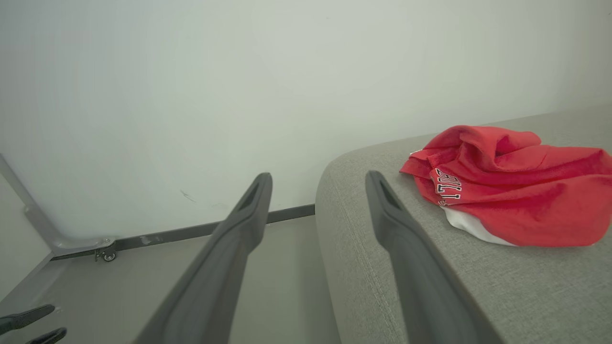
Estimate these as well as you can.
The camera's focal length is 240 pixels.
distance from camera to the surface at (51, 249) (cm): 76
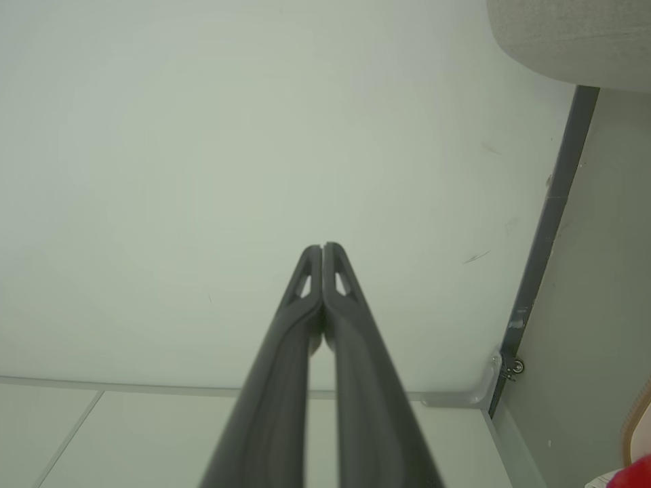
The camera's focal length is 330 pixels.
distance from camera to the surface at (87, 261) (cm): 84
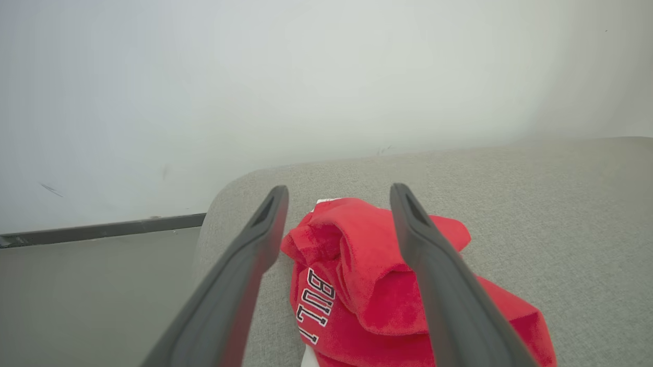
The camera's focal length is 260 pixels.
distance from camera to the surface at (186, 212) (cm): 71
